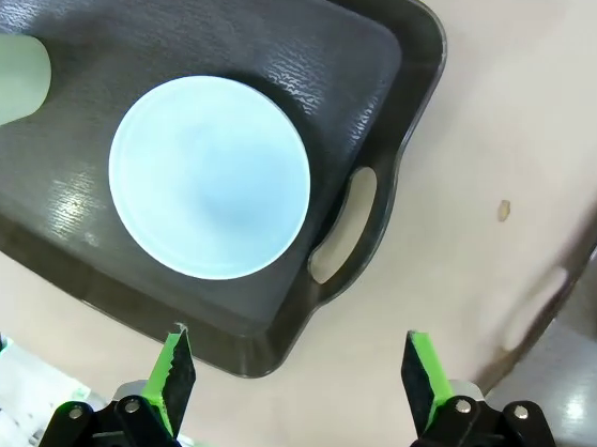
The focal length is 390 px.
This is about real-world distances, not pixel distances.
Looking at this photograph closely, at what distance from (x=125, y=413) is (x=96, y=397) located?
0.610 m

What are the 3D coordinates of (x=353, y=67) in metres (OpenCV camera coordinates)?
(0.034, -0.094, 0.222)

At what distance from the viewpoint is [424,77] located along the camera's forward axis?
202 mm

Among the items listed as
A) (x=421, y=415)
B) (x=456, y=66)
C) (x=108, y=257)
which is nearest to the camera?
(x=421, y=415)

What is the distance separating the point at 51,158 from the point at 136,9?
0.135 metres

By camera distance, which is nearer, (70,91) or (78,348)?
(70,91)

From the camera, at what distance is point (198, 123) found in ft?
0.623

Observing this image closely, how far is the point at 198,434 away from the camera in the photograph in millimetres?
368

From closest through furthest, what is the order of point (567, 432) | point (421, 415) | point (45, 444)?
point (45, 444), point (421, 415), point (567, 432)

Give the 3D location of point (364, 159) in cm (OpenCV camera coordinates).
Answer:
(4.1, -3.9, 23.5)

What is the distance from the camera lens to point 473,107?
22.4 cm

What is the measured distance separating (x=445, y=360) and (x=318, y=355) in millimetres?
108

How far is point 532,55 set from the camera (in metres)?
0.206

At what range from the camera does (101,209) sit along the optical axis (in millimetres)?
273

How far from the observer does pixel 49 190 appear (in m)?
0.273

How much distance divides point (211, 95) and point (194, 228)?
0.243 ft

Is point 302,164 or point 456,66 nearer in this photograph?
point 302,164

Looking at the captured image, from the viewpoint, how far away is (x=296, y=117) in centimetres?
23.6

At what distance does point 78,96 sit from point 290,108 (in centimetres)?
15.7

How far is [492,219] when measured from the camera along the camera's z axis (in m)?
0.249

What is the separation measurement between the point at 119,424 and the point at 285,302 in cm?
19.8

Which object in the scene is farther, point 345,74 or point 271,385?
point 271,385

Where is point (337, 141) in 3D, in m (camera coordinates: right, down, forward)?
(0.025, -0.051, 0.240)
